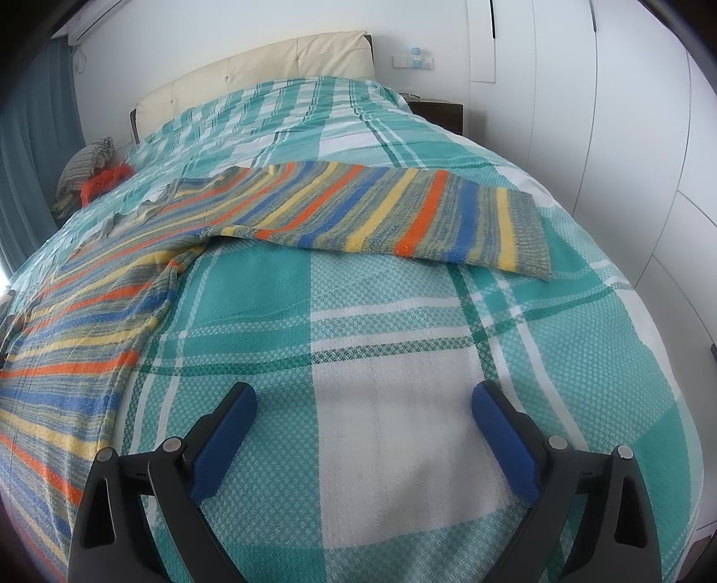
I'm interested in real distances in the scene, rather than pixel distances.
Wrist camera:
Can you estimate how far the spot at column 386, row 455 is from the spot at column 209, row 232? Answer in a sentence.

The Euclidean distance from the spot at column 209, row 232 to the spot at column 386, row 455 measures 0.186 m.

Which of these is closer to the viewer: the spot at column 386, row 455 or the spot at column 242, row 211? Answer in a sentence.

Looking at the spot at column 386, row 455 and the spot at column 242, row 211, the camera sits closer to the spot at column 386, row 455.

Would you say the spot at column 417, row 282 sits under 0.3 m away from the camera? (yes/no)

yes

what is distance of the spot at column 487, row 245 to the camera
Answer in a sentence.

From the lens, the spot at column 487, row 245 is about 0.148 m away.

What distance is the spot at column 301, row 516 from the camera at? Answer in a sentence.

Along the camera's viewing axis, the spot at column 301, row 516 is 0.070 m out.

What's the camera depth reading for the spot at column 259, row 81? Answer in a sentence.

The distance between the lens and the spot at column 259, row 81 is 1.065 m.

